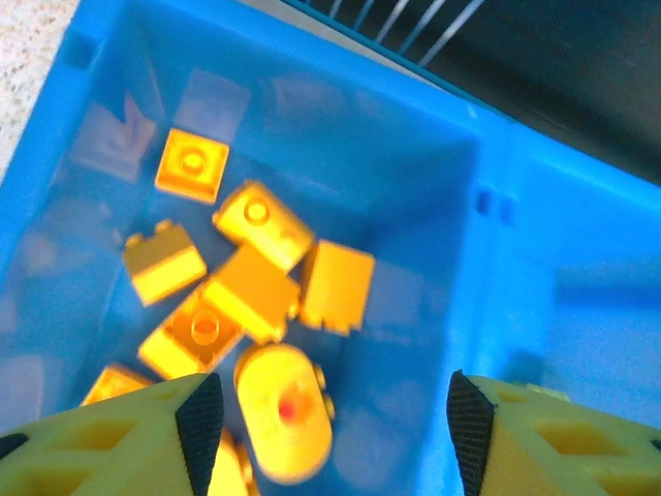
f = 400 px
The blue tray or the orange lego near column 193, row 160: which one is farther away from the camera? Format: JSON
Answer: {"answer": "orange lego"}
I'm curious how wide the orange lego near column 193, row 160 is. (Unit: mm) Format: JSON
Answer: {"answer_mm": 32}
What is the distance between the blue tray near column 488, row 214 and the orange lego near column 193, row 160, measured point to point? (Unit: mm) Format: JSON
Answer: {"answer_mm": 153}
